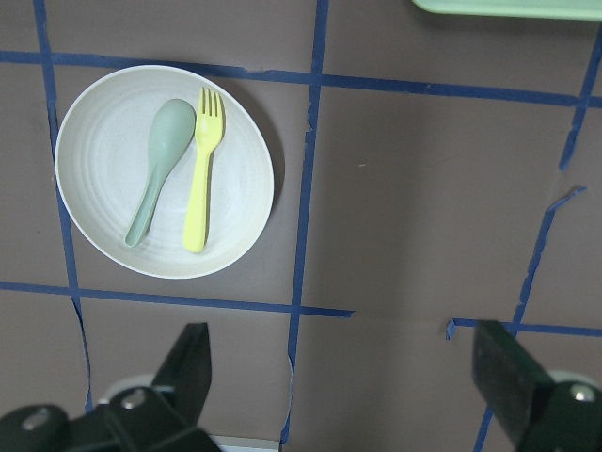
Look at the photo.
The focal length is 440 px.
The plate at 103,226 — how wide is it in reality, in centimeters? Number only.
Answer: 19.8
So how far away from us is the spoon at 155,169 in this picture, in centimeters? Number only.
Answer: 40.9
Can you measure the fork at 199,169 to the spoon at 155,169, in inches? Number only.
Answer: 1.6
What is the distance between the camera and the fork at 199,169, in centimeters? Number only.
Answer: 40.9
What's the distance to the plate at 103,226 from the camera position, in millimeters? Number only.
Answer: 425
